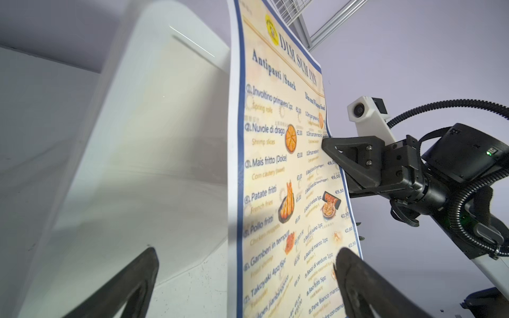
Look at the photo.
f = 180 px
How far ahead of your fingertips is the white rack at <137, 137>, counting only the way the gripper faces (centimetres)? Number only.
1.6
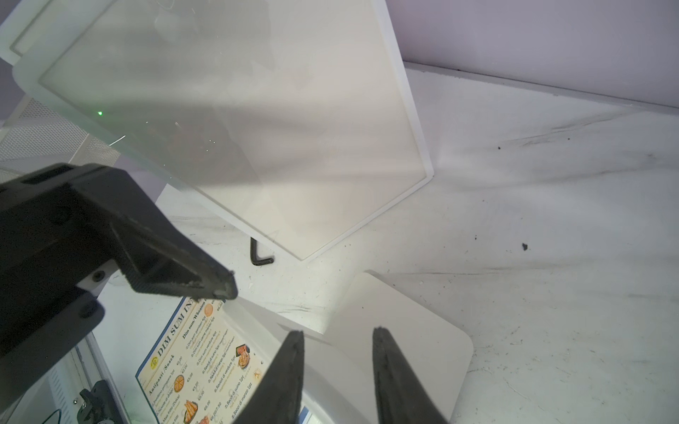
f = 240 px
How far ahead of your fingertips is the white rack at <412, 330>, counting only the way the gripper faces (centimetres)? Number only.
13.2
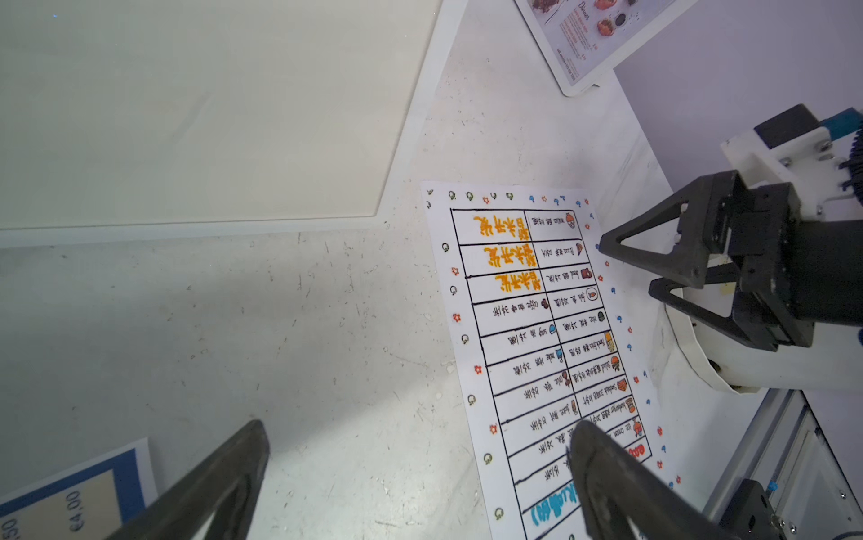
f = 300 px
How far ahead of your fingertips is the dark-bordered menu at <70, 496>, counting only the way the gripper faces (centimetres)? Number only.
0.6
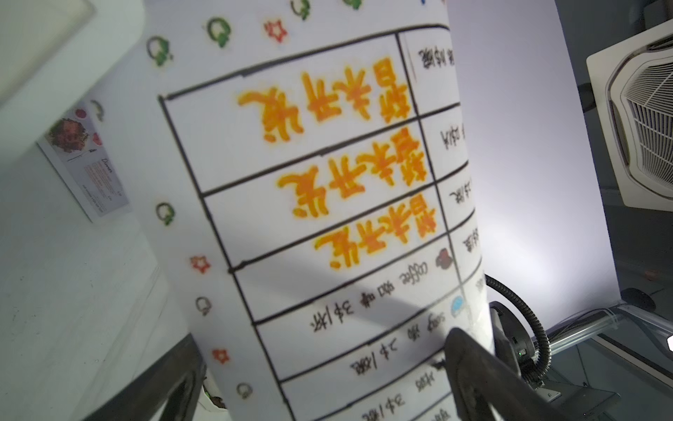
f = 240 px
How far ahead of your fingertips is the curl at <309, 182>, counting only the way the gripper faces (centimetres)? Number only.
1.1
